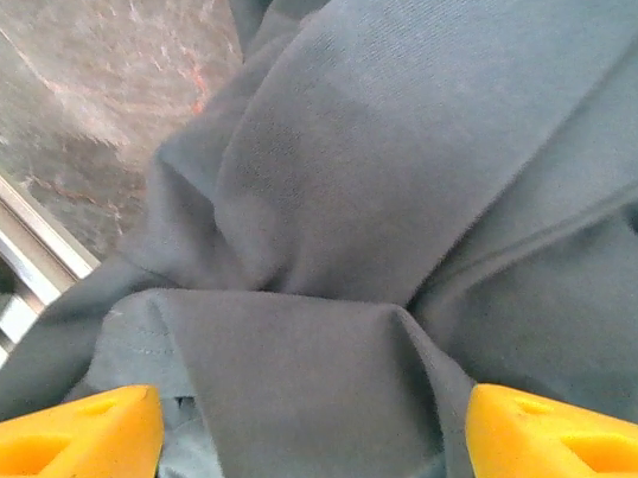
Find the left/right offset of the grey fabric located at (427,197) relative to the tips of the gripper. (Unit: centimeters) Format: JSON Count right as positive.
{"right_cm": 3}
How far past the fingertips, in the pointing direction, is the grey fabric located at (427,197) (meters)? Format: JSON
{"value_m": 0.03}
